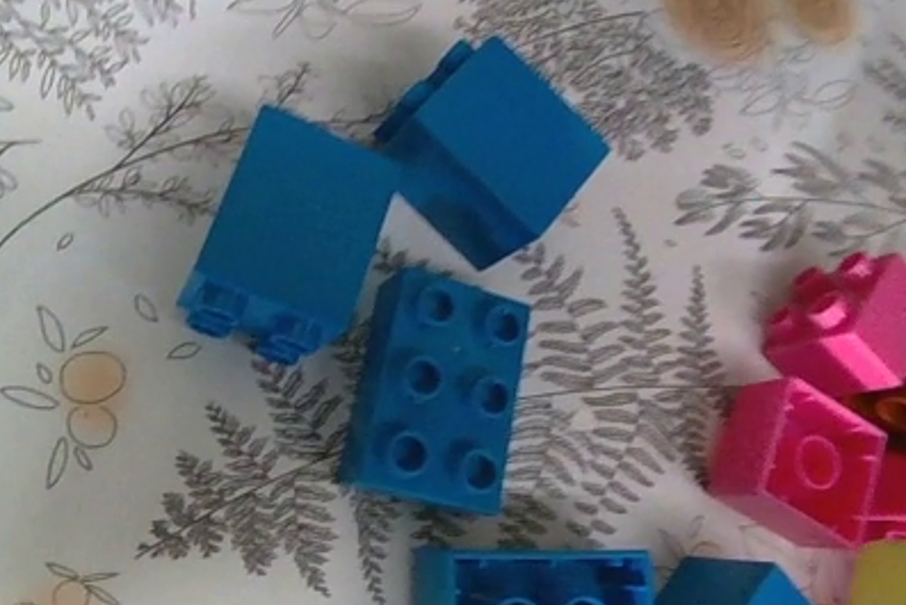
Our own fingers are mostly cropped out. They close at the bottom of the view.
How far vertically does the blue lego at (489,144) sit from the gripper's forward line, in the gripper's own frame?
Nudge it 1.1 cm up.

Need to know: does aligning with the blue lego at (489,144) require a leftward move of the jaws? Yes or no?
No.

Is the closest approach of the TCP's axis to the blue block at (286,256) within 5 cm? Yes or no?
Yes.

Is the pink lego at (854,327) positioned to the left or right of the gripper in this frame?
I'm going with right.

What's the approach-axis offset to the pink lego at (854,327) from the fingertips?
Roughly 12.1 cm ahead of the tips.

